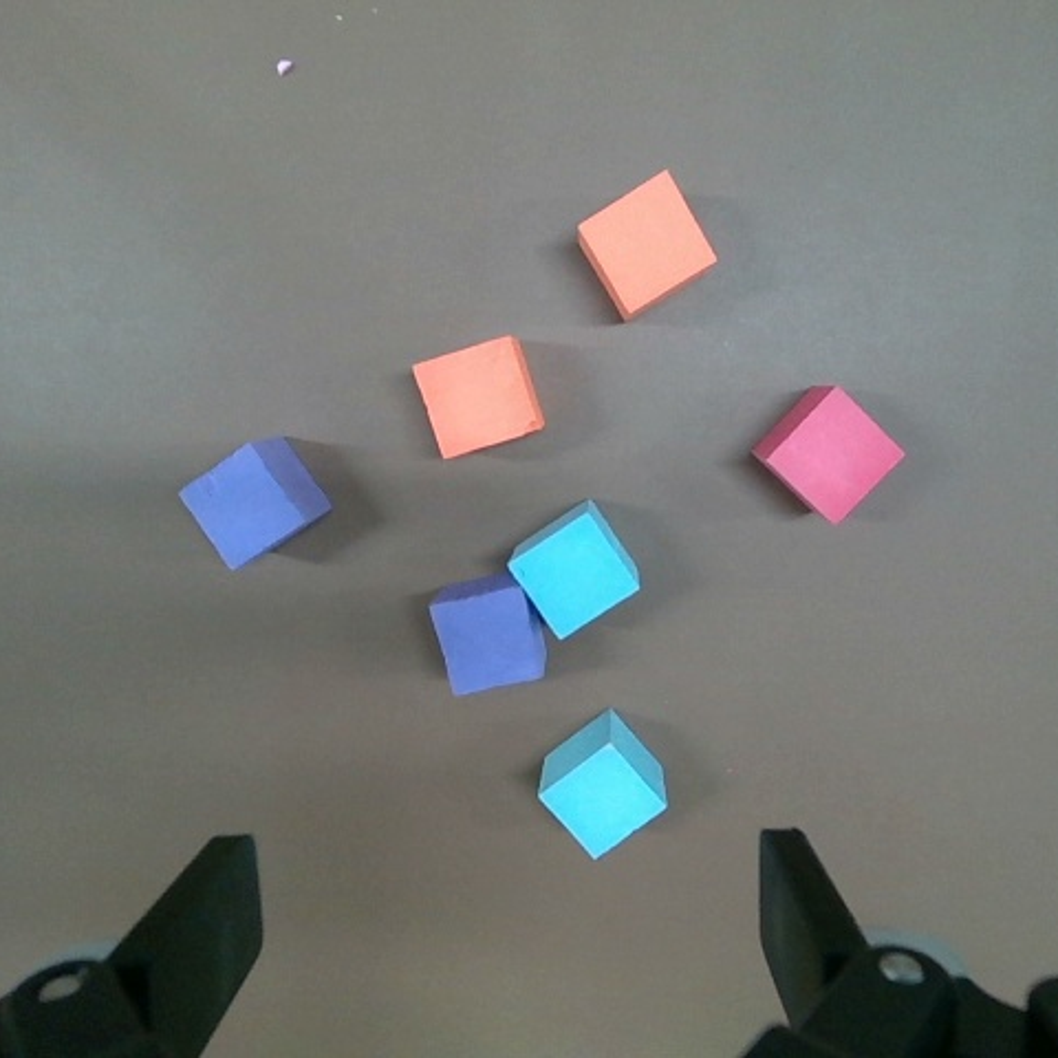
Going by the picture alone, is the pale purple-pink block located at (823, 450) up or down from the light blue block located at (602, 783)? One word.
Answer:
up
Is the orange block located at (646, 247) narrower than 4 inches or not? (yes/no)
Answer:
yes
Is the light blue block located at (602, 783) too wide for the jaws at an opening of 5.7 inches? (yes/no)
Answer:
no
